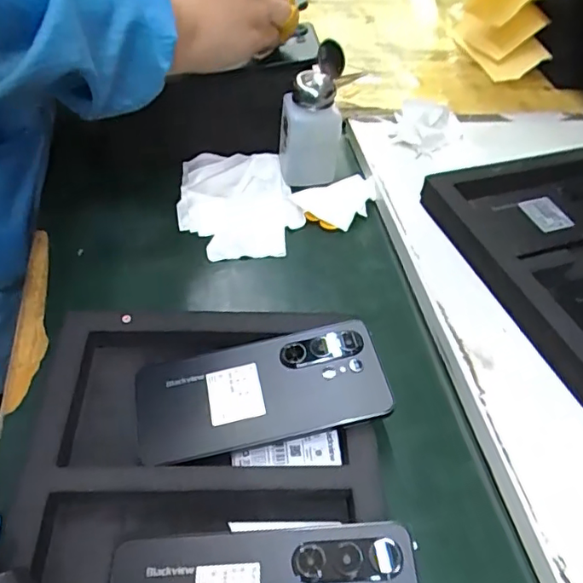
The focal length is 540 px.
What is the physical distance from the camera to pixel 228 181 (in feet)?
1.804

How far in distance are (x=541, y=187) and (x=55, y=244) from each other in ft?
1.531

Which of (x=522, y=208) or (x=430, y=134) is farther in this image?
(x=430, y=134)

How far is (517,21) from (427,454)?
2.078 feet

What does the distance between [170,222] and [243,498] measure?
0.278m

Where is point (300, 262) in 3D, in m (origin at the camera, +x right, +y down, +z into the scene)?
(0.008, -0.026, 0.497)

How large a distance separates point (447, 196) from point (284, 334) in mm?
221

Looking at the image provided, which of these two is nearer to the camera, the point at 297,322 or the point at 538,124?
the point at 297,322

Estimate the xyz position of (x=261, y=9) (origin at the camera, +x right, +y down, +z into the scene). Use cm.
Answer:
(-2.7, -25.4, 48.5)

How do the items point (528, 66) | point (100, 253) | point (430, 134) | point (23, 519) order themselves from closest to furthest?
1. point (23, 519)
2. point (100, 253)
3. point (430, 134)
4. point (528, 66)

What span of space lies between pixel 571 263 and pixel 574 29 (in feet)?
1.414

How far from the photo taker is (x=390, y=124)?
0.609m

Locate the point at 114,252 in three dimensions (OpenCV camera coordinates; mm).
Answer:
(-159, -35, 485)

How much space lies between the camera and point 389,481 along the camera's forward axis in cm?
38.0

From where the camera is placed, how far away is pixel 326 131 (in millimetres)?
516

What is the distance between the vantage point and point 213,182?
0.544 m

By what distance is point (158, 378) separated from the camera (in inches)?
15.00

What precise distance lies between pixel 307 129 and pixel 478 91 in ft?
1.098

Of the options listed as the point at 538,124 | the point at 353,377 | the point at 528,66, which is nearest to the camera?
the point at 353,377

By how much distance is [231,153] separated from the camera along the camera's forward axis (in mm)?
572

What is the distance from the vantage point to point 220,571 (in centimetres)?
29.6

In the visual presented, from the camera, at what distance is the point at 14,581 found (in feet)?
0.853

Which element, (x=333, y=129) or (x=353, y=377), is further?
(x=333, y=129)
